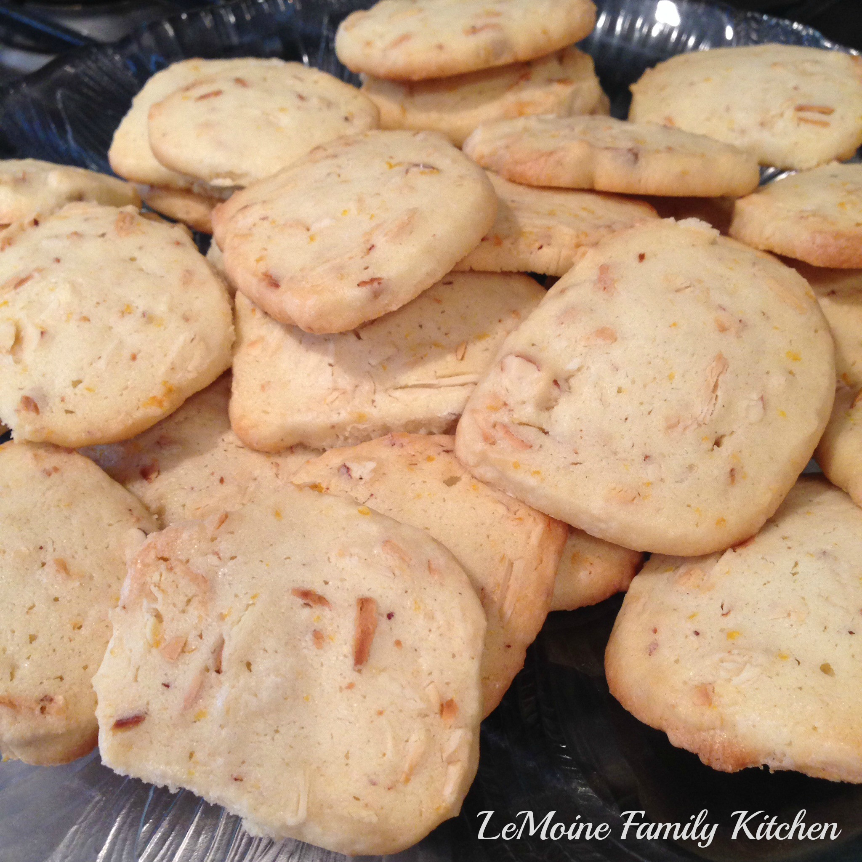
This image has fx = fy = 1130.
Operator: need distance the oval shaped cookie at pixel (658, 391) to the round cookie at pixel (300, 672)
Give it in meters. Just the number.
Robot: 0.073
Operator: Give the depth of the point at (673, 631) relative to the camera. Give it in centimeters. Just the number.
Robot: 18.1
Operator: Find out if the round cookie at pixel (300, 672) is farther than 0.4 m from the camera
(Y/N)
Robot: N
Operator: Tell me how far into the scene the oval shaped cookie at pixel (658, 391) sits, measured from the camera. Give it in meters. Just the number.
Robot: 0.185
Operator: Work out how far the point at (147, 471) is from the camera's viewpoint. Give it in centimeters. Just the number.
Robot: 20.6
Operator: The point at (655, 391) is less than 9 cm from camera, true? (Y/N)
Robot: N
